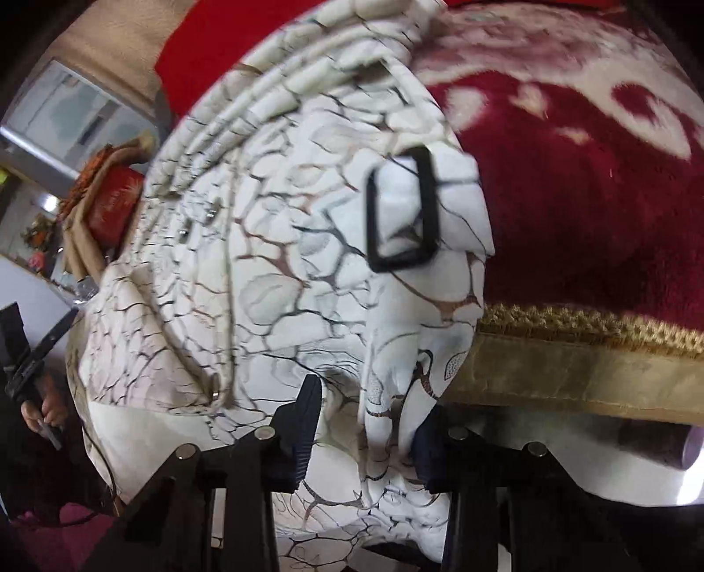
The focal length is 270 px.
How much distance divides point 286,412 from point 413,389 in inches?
1.66

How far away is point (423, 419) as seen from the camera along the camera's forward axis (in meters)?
0.075

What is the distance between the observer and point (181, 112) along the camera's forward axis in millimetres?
573

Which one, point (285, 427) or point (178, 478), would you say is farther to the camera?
point (285, 427)

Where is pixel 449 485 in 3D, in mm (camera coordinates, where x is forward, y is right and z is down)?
(58, 24, 47)

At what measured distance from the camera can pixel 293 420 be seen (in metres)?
0.079

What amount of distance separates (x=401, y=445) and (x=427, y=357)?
31 mm

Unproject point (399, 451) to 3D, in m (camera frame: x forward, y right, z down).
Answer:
(0.078, 0.014, 0.046)

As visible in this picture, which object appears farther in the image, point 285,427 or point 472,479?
point 285,427

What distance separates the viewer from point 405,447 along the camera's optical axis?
0.251ft

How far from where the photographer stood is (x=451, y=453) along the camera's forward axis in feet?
0.210

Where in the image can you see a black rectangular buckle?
(403, 211)

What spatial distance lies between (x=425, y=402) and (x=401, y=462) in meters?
0.024

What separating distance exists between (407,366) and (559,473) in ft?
0.179

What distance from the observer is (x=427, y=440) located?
0.228 feet

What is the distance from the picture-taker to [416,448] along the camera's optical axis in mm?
71

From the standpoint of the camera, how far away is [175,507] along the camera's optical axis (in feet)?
0.130
